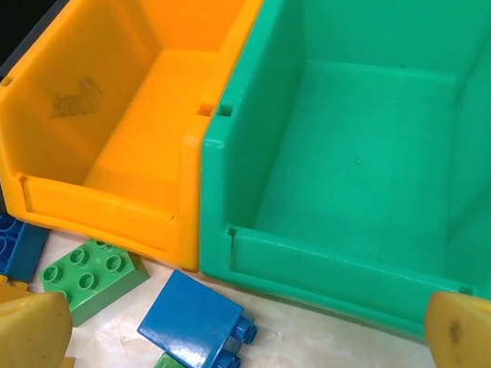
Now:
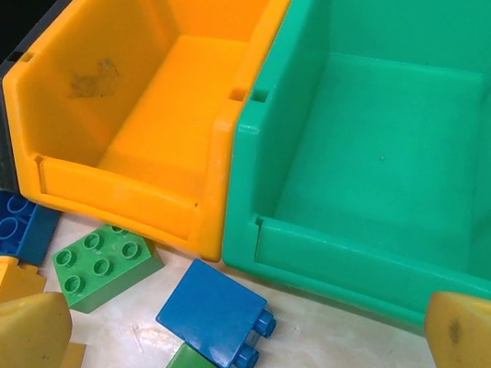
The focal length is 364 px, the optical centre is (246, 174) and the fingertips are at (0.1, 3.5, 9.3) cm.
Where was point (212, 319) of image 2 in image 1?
[190, 327]
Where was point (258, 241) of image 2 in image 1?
[232, 251]
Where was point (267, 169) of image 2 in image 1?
[239, 180]
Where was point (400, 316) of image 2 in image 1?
[377, 318]
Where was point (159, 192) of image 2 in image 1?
[138, 207]
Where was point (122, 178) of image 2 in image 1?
[103, 194]
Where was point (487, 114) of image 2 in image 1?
[460, 114]
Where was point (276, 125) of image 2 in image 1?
[245, 137]
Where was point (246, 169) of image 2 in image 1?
[215, 182]
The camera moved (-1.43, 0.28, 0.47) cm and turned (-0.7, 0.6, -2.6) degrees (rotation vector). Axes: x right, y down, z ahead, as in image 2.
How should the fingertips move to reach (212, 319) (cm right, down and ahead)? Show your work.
Match in image 1: (190, 327)
Lens distortion: small
Corrected for the turn = (190, 327) rotated by (0.7, -0.6, 2.6) degrees = (180, 319)
Parallax in x = 180 − 212 = -32 px
Pixels from centre = 180 − 246 = -66 px
Depth = (focal length × move right − pixels from centre × move ahead) ÷ parallax = (364 × (-1.43) − (-66) × 0.47) ÷ (-32) = (-520.52 − (-31.02)) ÷ (-32) = -489.5 ÷ (-32) = 15.3 cm
Right of the camera = (x − centre x) × depth ÷ focal length = (212 − 246) × 15.3 ÷ 364 = -1.4 cm
Down from the camera = (y − centre y) × depth ÷ focal length = (319 − 174) × 15.3 ÷ 364 = 6.1 cm
From the fingertips = (right, down, depth) − fingertips = (-1.4, 6.1, 15.3) − (0.1, 3.5, 9.3) = (-1.5, 2.6, 6.0) cm
Would closing now pinch that exact spot? no
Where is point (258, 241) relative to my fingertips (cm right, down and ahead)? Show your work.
Match in image 1: (232, 251)
Lens distortion: small
Corrected for the turn = (232, 251) rotated by (0.7, -0.6, 2.6) degrees = (225, 246)
Parallax in x = 225 − 258 = -33 px
Pixels from centre = 225 − 246 = -21 px
Depth = (focal length × move right − pixels from centre × move ahead) ÷ parallax = (364 × (-1.43) − (-21) × 0.47) ÷ (-33) = (-520.52 − (-9.87)) ÷ (-33) = -510.65 ÷ (-33) = 15.5 cm
Right of the camera = (x − centre x) × depth ÷ focal length = (258 − 246) × 15.5 ÷ 364 = 0.5 cm
Down from the camera = (y − centre y) × depth ÷ focal length = (241 − 174) × 15.5 ÷ 364 = 2.9 cm
From the fingertips = (right, down, depth) − fingertips = (0.5, 2.9, 15.5) − (0.1, 3.5, 9.3) = (0.4, -0.6, 6.2) cm
Would closing now pinch that exact spot? no
